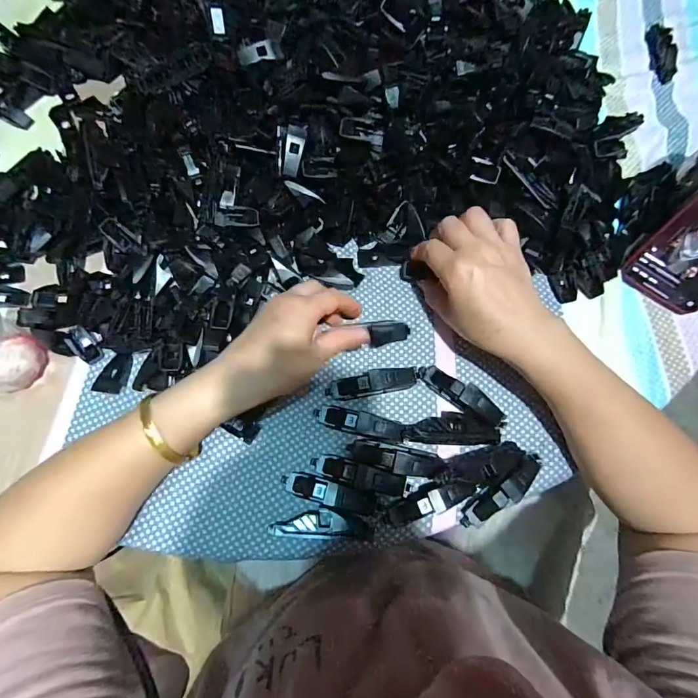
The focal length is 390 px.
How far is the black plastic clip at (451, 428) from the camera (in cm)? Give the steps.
Edge pixels: (404, 427), (500, 430)
Actual size ≈ 8.0 cm
Apparent size = √((500 − 404)² + (430 − 427)²) = 96 px
Distance from the camera = focal length × actual size ÷ apparent size = 390 × 8.0 ÷ 96 = 32.5 cm
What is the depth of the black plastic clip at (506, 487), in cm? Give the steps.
Edge pixels: (463, 526), (540, 463)
Actual size ≈ 7.9 cm
Apparent size = √((540 − 463)² + (526 − 463)²) = 99 px
Distance from the camera = focal length × actual size ÷ apparent size = 390 × 7.9 ÷ 99 = 31.1 cm
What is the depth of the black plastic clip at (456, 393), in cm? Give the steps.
Edge pixels: (417, 372), (505, 418)
Actual size ≈ 8.4 cm
Apparent size = √((505 − 417)² + (418 − 372)²) = 99 px
Distance from the camera = focal length × actual size ÷ apparent size = 390 × 8.4 ÷ 99 = 33.1 cm
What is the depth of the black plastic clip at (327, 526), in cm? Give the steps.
Edge pixels: (269, 526), (372, 531)
Actual size ≈ 8.0 cm
Apparent size = √((372 − 269)² + (531 − 526)²) = 103 px
Distance from the camera = focal length × actual size ÷ apparent size = 390 × 8.0 ÷ 103 = 30.3 cm
